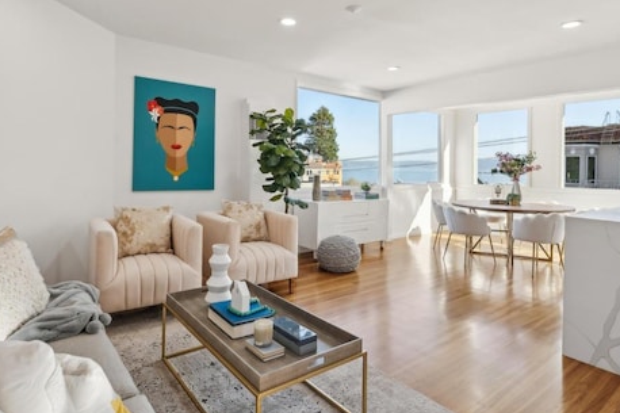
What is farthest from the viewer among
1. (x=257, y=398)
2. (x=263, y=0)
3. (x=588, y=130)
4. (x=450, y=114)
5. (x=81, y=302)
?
(x=450, y=114)

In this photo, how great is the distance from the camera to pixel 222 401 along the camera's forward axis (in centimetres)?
209

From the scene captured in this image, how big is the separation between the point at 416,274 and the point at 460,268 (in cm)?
63

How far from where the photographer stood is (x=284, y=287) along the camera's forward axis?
399cm

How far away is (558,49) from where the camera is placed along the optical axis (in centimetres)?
407

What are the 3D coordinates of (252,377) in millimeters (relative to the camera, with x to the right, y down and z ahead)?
(-228, 667, 1578)

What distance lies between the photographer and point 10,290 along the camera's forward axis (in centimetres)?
189

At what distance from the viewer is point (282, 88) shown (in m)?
5.04

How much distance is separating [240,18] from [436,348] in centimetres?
307

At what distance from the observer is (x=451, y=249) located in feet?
18.9

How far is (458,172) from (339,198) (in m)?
3.27

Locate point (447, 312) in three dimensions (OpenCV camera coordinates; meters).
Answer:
(1.15, 0.88, 3.34)

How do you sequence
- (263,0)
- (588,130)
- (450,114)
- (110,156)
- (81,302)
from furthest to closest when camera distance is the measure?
(450,114)
(588,130)
(110,156)
(263,0)
(81,302)

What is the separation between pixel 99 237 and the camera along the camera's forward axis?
9.07 feet

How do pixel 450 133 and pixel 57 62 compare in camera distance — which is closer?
pixel 57 62

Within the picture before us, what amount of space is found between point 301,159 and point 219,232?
1390 mm

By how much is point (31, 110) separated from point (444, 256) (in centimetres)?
482

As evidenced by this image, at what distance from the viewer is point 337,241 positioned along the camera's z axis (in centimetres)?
457

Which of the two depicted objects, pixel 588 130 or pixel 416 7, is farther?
pixel 588 130

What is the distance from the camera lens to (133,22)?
340 centimetres

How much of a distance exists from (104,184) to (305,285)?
2.19 meters

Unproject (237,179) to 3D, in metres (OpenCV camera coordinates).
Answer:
(-0.88, -0.34, 4.69)

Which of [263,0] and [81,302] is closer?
[81,302]
